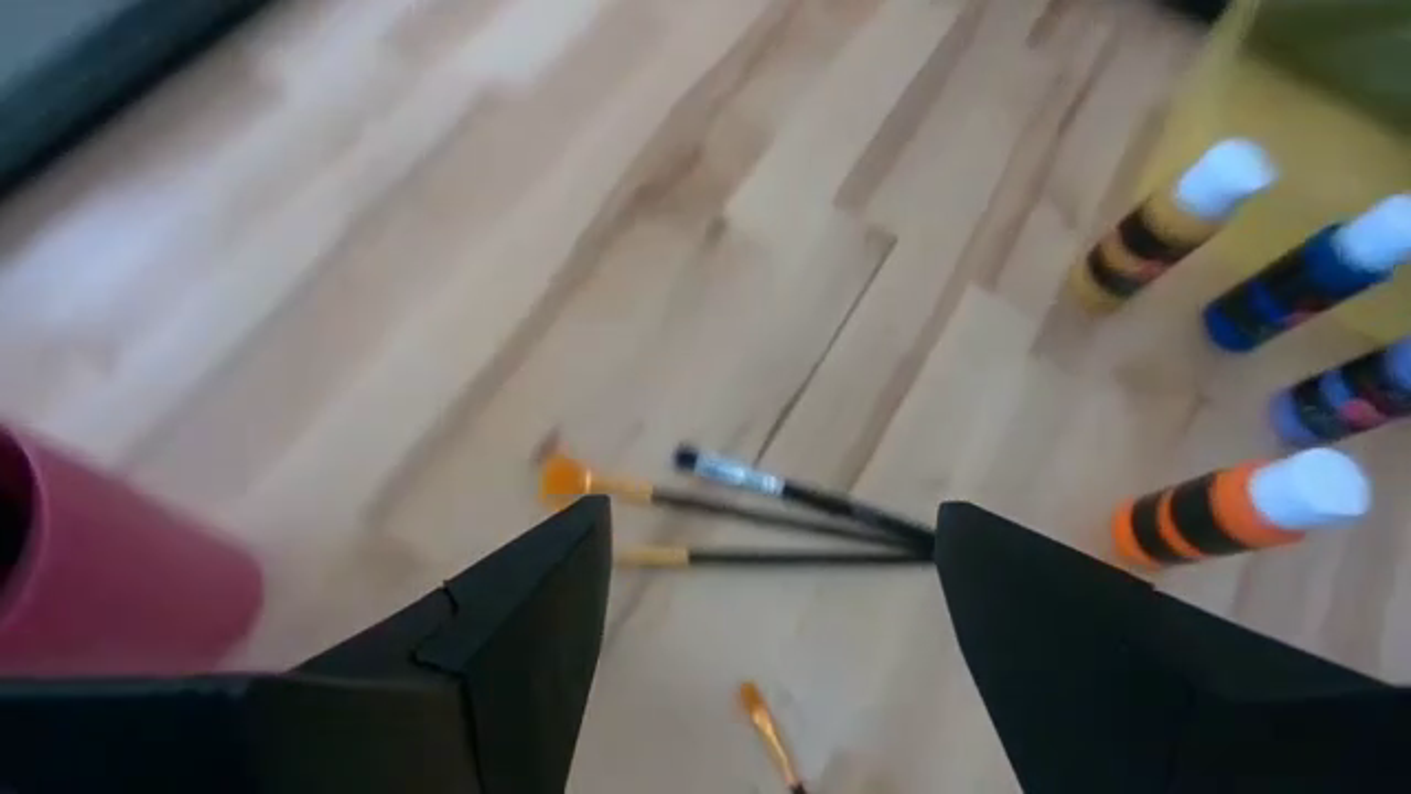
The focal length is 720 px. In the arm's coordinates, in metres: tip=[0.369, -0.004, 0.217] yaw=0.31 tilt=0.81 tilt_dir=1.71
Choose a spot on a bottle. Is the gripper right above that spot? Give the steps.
Bottle: at (1345, 261)
Going straight down, the gripper lands at: (650, 662)
Error right in the picture ~ 0.295 m
Error up in the picture ~ 0.162 m
Picture right, in the arm's axes = (cos(yaw), sin(yaw)) = (cos(0.31), sin(0.31)) = (0.952, 0.305)
Picture up, in the arm's axes = (-sin(yaw), cos(yaw)) = (-0.305, 0.952)
Move = error right * picture right + error up * picture up = 0.295 * (0.952, 0.305) + 0.162 * (-0.305, 0.952) = (0.231, 0.244) m
Target = tip + move = (0.369, -0.004) + (0.231, 0.244) = (0.600, 0.240) m
Length of the move = sqrt(0.231**2 + 0.244**2) = 0.336 m
Lined up (within 0.02 m)? 0.336 >= 0.02, so no
